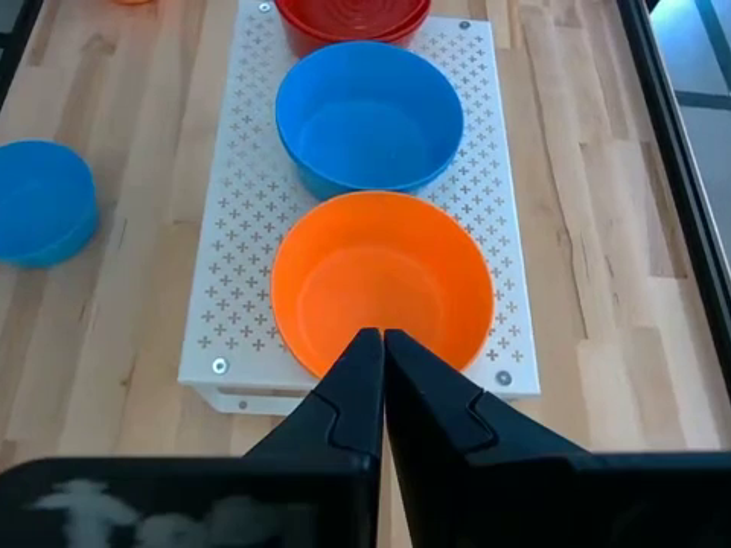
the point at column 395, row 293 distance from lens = 0.293 m
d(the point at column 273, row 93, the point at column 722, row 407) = 0.480 m
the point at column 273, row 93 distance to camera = 0.374 m
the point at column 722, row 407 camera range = 0.460 m
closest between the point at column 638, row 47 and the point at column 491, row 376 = The point at column 491, row 376
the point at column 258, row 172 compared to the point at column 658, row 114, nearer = The point at column 258, row 172
